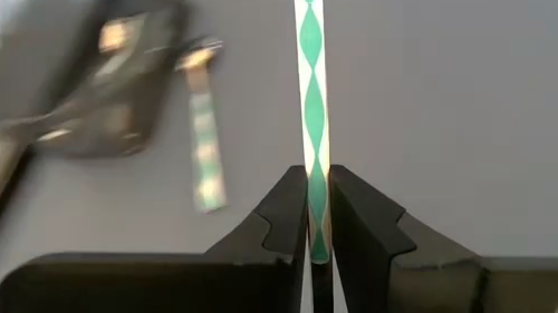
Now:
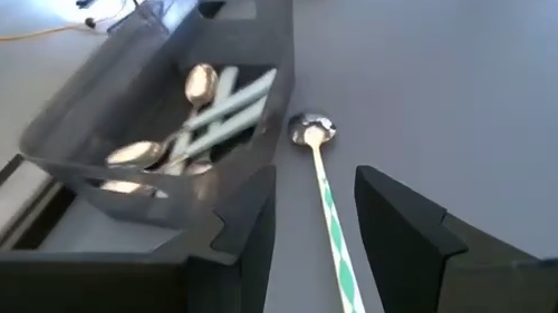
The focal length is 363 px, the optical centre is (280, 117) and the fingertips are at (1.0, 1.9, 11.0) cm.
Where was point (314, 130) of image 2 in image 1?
[197, 54]
